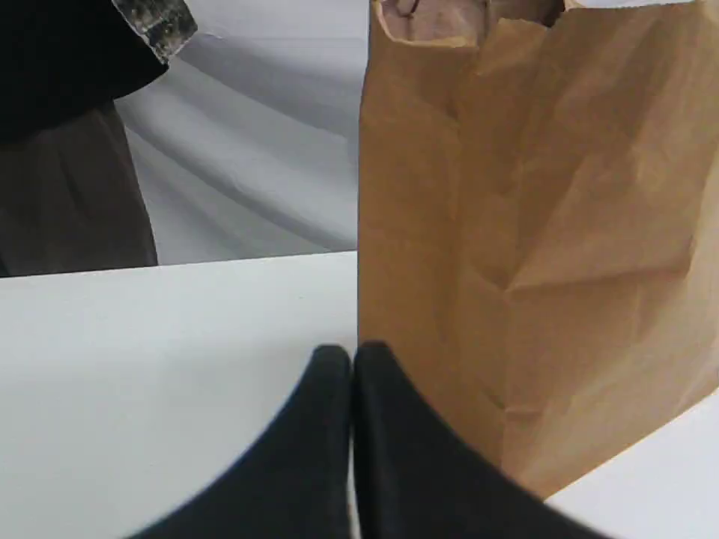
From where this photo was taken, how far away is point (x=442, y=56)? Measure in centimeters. around 33.1 cm
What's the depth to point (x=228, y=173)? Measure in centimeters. around 123.9 cm
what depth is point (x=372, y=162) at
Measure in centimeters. around 38.8 cm
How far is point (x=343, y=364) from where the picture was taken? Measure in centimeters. around 11.0 cm
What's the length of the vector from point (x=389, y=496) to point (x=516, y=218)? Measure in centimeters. around 25.9 cm
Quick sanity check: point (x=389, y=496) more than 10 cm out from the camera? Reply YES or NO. NO
